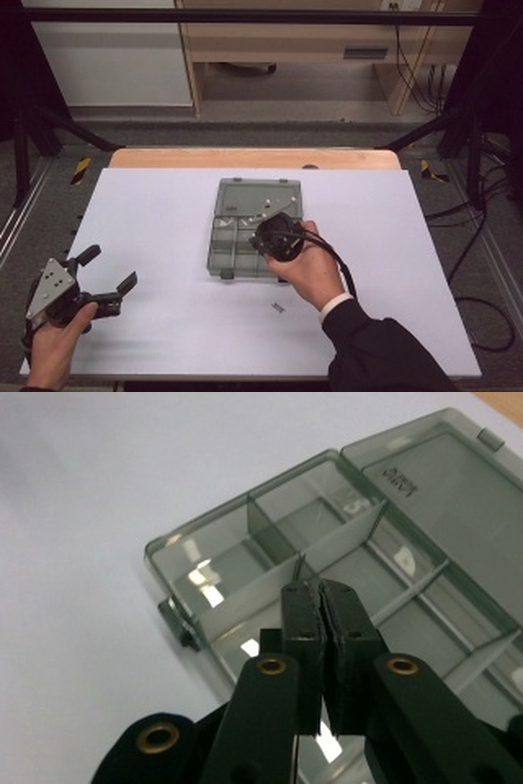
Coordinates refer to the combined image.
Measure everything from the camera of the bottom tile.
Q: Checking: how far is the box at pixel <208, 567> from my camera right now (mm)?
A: Its depth is about 225 mm.
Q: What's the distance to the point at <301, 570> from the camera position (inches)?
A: I'd estimate 7 in.
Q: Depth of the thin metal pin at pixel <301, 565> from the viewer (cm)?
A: It's about 19 cm away.
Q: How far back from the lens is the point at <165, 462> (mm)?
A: I'd say 263 mm.
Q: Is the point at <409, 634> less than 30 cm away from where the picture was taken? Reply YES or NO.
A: YES
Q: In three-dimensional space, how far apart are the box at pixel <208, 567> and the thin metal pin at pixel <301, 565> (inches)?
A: They're about 3 in apart.
